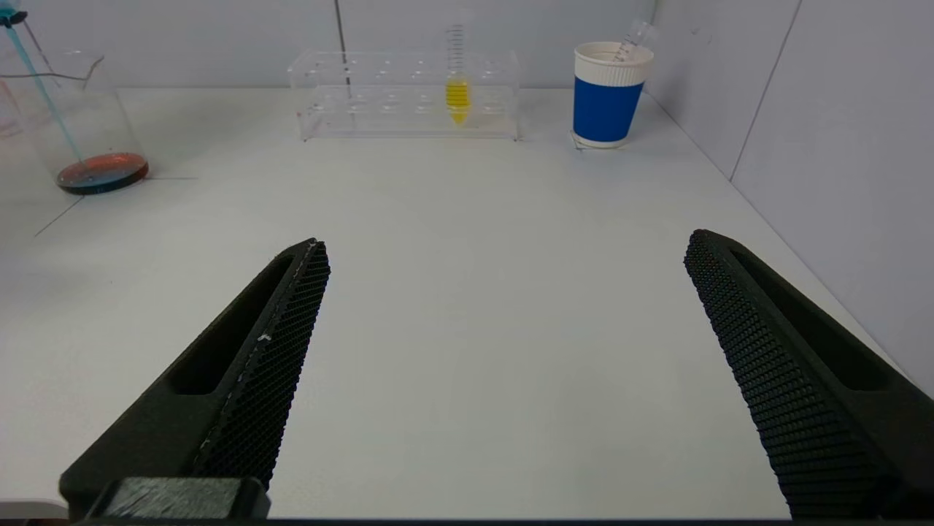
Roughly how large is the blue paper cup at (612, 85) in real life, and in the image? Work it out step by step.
Real size ~ 10.8 cm
Endpoints: (611, 146), (614, 42)
Apparent size = sqrt((614 - 611)**2 + (146 - 42)**2) = 104 px
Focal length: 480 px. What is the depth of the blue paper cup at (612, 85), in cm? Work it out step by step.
Distance = focal length * real size / apparent size = 480 * 10.8 / 104 = 49.8 cm
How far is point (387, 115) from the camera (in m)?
0.527
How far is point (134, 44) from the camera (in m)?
0.619
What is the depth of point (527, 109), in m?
0.591
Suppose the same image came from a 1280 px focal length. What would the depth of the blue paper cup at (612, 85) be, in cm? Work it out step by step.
Distance = focal length * real size / apparent size = 1280 * 10.8 / 104 = 132.9 cm
